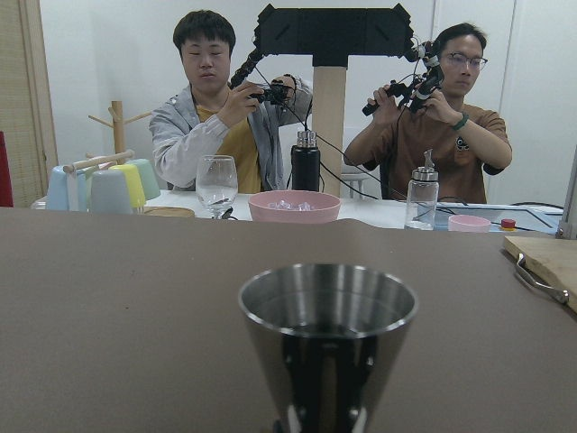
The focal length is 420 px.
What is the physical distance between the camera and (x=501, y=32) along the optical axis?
2.303 metres

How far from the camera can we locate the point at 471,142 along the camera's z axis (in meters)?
1.391

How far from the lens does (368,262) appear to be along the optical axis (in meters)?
0.523

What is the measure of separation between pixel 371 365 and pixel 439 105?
52.24 inches

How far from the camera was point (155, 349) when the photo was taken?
33.0 centimetres

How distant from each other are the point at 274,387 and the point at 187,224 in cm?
53.8

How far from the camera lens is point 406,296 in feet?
0.597

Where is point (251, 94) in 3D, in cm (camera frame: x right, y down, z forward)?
(-10.8, -35.6, 119.6)

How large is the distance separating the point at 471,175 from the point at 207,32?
3.426 feet

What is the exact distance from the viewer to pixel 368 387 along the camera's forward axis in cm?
14.0

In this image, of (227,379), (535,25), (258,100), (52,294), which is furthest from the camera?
(535,25)

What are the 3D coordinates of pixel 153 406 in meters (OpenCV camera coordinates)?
(-0.087, 0.121, 0.269)

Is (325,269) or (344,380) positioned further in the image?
(325,269)

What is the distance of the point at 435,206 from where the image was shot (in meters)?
0.872

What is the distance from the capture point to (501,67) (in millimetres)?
2347

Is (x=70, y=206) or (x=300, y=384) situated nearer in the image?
(x=300, y=384)

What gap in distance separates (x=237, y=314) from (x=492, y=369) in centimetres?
21.5

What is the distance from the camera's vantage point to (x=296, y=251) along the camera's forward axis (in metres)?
0.554

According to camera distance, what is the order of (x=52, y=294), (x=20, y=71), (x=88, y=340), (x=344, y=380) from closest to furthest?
(x=344, y=380) → (x=88, y=340) → (x=52, y=294) → (x=20, y=71)

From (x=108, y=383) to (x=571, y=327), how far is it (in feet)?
1.278

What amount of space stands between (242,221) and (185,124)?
849 mm

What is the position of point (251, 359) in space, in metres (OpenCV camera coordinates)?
(-0.029, 0.108, 0.321)
